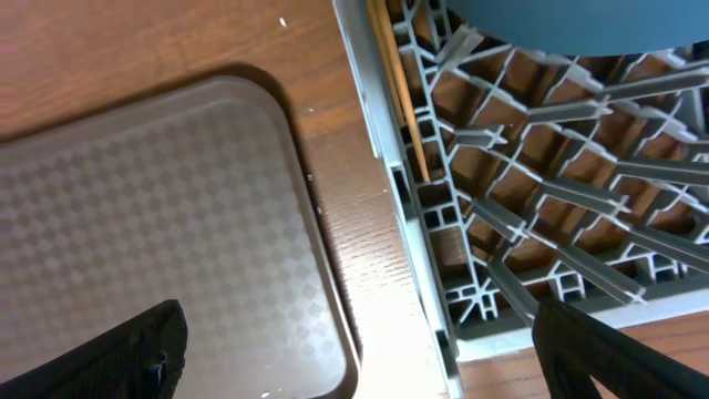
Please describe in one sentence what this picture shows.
The picture shows a grey, textured tray beside a light grey rack that holds a blue dish and thin wooden sticks, with the dark tips of a gripper at the lower corners.
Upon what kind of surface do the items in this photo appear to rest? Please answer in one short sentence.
The items rest on a brown wooden surface.
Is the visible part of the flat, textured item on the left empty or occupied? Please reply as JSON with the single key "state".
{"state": "empty"}
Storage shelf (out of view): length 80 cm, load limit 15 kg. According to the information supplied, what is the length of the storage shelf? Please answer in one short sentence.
The storage shelf is 80 cm long.
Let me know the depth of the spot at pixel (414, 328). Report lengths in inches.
12.2
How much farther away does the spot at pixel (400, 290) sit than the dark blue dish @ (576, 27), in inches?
6.4
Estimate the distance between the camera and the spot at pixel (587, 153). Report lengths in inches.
10.6
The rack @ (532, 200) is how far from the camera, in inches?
10.7
